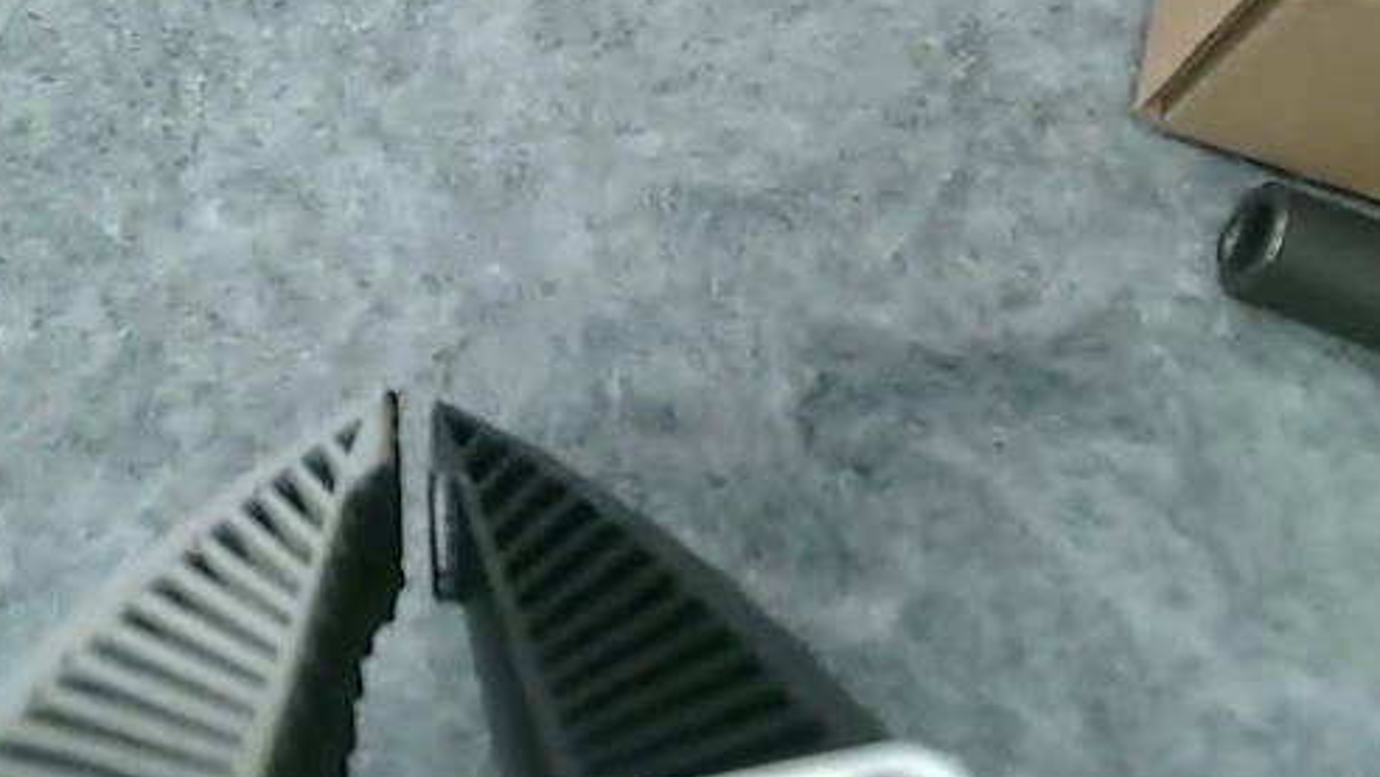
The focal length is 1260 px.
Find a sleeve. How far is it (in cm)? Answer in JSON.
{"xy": [1336, 270], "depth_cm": 17.8}
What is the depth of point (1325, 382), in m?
0.186
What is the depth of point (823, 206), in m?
0.199
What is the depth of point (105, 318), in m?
0.187
